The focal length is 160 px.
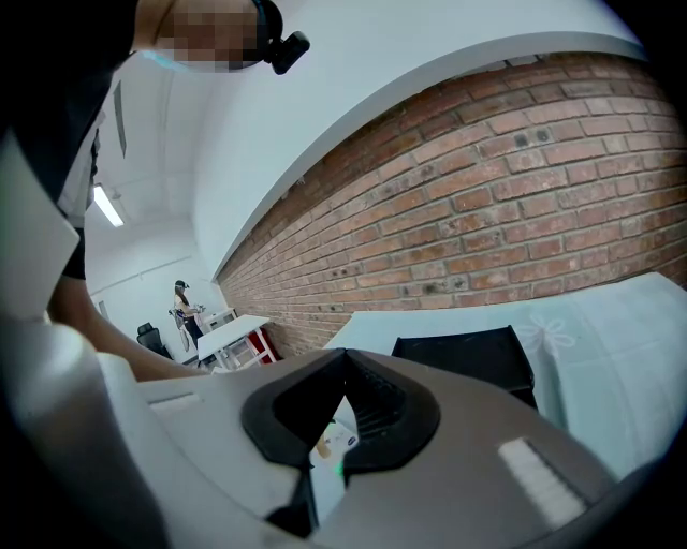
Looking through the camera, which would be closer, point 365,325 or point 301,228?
point 365,325

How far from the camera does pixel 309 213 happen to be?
0.72 metres

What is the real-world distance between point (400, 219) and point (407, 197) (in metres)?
0.07

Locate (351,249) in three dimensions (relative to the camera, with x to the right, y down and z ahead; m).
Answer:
(0.021, -0.087, 0.647)

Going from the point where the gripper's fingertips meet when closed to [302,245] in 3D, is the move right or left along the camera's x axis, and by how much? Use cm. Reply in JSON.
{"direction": "left", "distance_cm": 22.3}

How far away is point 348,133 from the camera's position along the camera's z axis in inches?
16.85

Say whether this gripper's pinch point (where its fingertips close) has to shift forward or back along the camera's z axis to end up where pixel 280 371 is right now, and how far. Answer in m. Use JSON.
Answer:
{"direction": "back", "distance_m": 0.035}

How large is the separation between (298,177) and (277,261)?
23.24 inches

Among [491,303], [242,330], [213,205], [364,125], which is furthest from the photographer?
[213,205]

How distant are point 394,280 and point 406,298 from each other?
81mm

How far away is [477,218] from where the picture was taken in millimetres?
359

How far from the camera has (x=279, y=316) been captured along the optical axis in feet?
4.39

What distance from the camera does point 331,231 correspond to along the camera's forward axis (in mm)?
679

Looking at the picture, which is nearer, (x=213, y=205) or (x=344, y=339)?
(x=344, y=339)

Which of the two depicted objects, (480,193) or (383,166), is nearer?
(480,193)

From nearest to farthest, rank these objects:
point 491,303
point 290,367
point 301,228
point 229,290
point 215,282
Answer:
point 290,367
point 491,303
point 301,228
point 229,290
point 215,282

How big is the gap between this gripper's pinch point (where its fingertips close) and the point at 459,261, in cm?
47.4

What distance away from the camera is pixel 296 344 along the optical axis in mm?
1326

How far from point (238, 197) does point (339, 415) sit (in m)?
1.16

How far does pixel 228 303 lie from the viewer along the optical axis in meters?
3.00

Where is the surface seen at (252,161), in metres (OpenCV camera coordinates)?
(-0.467, -0.548, 0.654)

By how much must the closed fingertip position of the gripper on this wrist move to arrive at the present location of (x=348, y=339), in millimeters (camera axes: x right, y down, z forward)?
(14, 196, 457)

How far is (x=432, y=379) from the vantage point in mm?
65

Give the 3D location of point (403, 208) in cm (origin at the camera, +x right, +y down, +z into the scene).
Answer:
(17.8, -19.7, 47.6)

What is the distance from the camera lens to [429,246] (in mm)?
465

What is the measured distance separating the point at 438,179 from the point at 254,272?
149.8cm

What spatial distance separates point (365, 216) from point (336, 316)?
540mm
